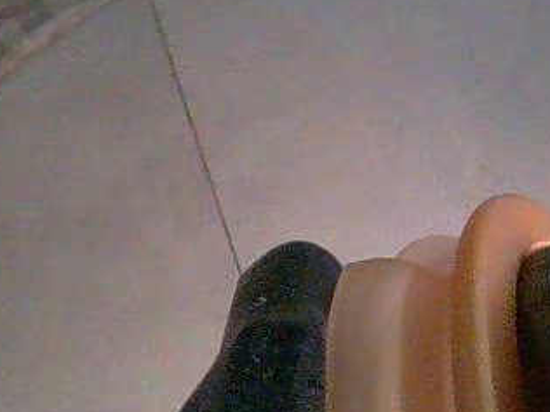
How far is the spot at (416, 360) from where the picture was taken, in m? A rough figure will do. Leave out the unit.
0.08
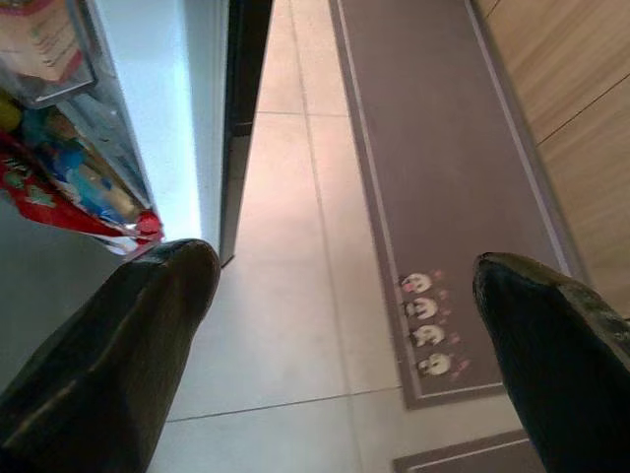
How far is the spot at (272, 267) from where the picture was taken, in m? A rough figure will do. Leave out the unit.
0.82
